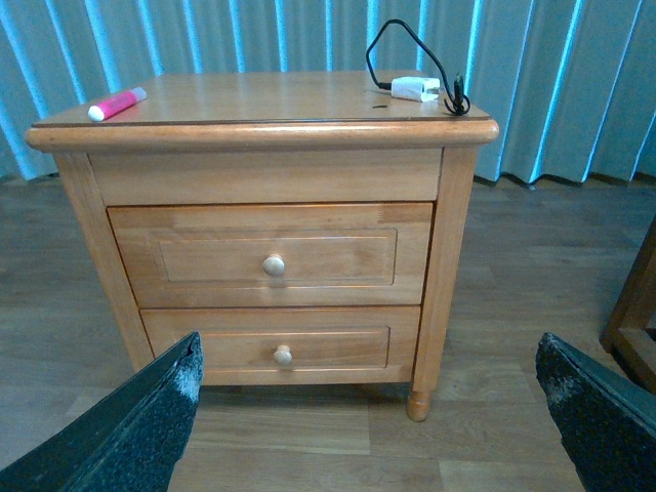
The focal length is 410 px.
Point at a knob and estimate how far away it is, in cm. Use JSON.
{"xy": [274, 265], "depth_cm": 47.9}
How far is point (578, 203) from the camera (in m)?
1.35
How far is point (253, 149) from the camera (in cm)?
41.6
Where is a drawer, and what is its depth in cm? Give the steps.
Pixel: (238, 255)
Opposite edges: (122, 257), (425, 253)
Size in the image = √((425 − 122)² + (257 − 253)²) = 303 px
Physical size ≈ 36.5 cm
Depth = focal length × physical size ÷ size in the image = 410 × 36.5 ÷ 303 = 49.4 cm
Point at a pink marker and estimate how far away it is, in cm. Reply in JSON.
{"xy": [121, 101], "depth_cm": 45.7}
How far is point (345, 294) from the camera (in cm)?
52.0
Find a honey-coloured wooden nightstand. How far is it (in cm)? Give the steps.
Pixel: (277, 214)
Opposite edges: (67, 190), (457, 258)
Size in the image = √((457 − 67)² + (258 − 190)²) = 396 px
Physical size ≈ 45.1 cm
Depth = focal length × physical size ÷ size in the image = 410 × 45.1 ÷ 396 = 46.7 cm
